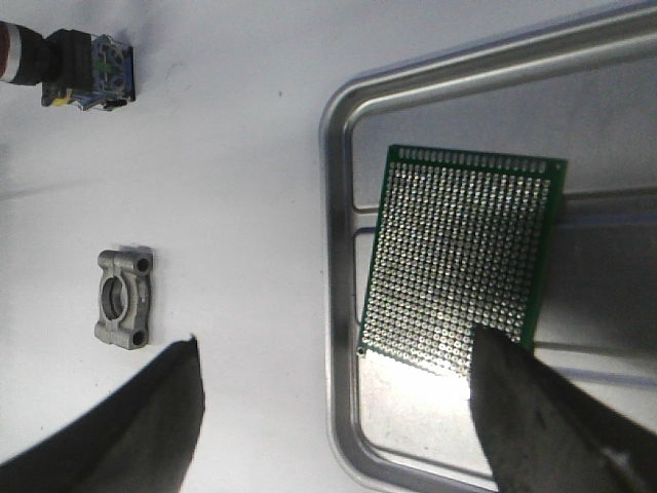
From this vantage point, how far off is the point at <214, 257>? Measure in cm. Around 25.1 centimeters.
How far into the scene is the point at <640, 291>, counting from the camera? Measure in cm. Depth: 13.8 centimeters.
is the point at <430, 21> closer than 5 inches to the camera No
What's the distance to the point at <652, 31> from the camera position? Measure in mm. Maybe 134 millimeters.
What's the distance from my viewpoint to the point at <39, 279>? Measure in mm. The point at <39, 279> sits about 371 millimeters away.
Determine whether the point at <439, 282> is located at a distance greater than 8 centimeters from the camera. Yes
